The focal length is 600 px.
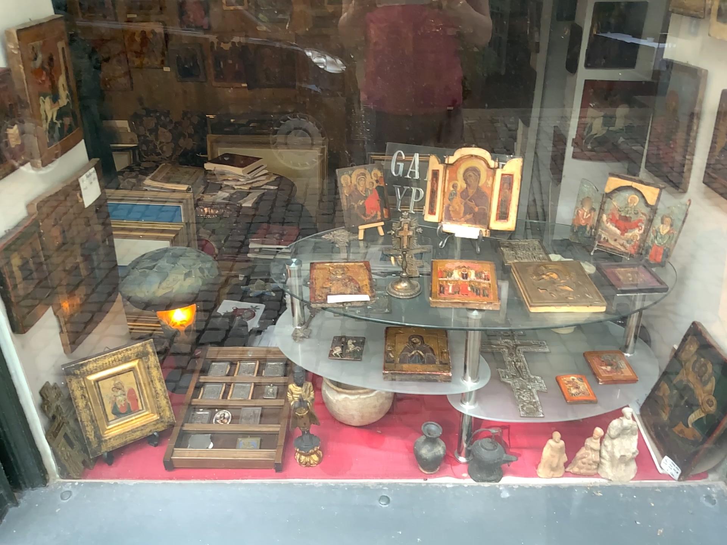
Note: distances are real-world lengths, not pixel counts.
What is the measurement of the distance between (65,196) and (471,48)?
0.89 meters

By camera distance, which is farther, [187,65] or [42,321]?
[42,321]

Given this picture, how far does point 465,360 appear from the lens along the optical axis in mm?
1397

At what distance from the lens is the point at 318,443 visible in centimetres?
142

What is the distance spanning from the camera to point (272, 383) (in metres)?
1.58

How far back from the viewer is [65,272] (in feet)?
4.29

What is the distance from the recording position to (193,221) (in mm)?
1033

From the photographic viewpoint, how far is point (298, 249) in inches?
54.4

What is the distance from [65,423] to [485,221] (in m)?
0.99

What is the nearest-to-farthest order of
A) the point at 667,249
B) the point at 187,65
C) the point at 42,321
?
the point at 187,65, the point at 42,321, the point at 667,249

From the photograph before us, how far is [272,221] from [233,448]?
2.08ft

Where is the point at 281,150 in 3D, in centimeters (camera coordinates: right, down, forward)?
(-12, -19, 96)

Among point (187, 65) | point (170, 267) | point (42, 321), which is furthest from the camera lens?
point (170, 267)

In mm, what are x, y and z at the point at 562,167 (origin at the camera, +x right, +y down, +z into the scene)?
(330, -170, 973)

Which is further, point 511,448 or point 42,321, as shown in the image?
point 511,448

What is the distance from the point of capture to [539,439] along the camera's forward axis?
4.65 ft

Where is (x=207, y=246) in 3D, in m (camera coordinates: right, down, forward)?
(-0.26, -0.05, 1.07)

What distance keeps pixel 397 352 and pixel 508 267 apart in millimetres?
333

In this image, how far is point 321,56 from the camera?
2.91 ft

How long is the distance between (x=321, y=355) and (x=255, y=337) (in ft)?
0.53

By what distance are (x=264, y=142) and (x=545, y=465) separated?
0.93 metres

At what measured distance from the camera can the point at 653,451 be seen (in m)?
1.34

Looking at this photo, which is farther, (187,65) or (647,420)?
(647,420)
